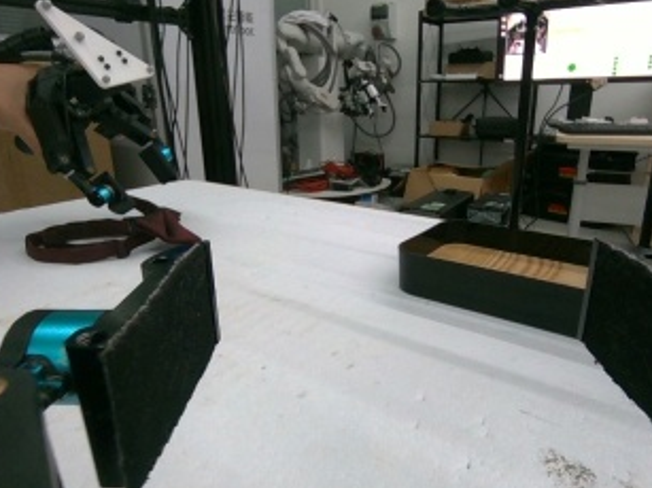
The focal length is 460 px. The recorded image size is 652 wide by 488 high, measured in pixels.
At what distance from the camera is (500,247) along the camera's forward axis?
364 millimetres

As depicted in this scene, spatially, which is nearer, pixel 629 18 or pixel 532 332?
pixel 532 332

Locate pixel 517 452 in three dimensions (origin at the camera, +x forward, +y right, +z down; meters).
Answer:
(0.175, 0.075, 0.082)

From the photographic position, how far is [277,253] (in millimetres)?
406

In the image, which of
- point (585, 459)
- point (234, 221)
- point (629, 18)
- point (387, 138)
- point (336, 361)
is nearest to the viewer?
point (585, 459)

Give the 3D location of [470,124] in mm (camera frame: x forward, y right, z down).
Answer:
(3031, 964, -800)

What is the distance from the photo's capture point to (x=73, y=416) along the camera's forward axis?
210mm

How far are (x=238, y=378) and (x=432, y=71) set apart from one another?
330.0 centimetres

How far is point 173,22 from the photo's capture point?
1374mm

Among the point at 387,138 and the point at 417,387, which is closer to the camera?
the point at 417,387

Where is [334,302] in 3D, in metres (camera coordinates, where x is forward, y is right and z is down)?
(0.310, 0.006, 0.039)

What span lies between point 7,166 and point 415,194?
79.85 inches

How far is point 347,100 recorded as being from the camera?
2970 mm

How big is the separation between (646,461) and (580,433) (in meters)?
0.02

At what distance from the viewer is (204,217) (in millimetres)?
528

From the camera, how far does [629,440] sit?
17.8 centimetres

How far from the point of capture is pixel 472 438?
0.18 m

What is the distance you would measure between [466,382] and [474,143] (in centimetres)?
319.0

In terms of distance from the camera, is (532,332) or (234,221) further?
(234,221)

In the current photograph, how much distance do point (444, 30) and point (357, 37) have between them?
587 millimetres

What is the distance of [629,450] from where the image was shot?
172 millimetres

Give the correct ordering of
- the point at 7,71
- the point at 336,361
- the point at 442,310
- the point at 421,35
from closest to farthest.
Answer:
the point at 336,361 < the point at 442,310 < the point at 7,71 < the point at 421,35

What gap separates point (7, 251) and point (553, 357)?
1.499 feet
